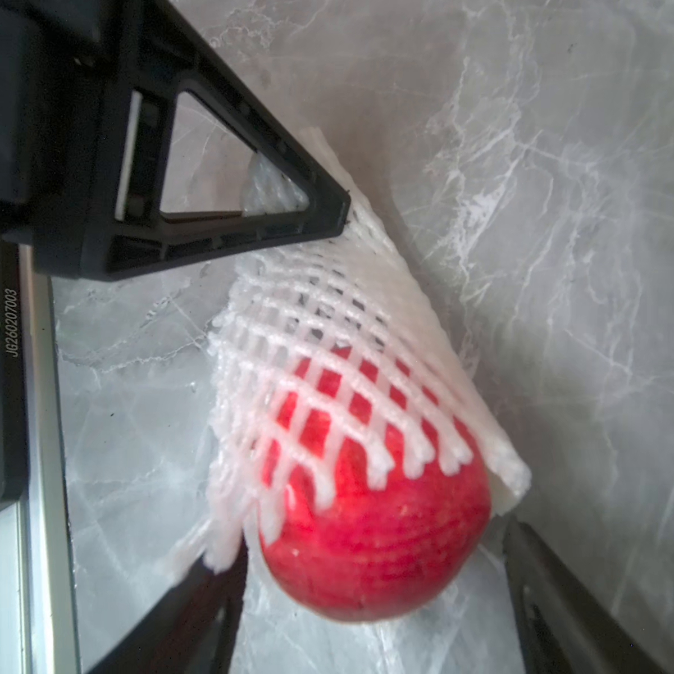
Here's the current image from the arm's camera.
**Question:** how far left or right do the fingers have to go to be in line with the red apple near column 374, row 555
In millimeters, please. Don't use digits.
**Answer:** left: one millimetre

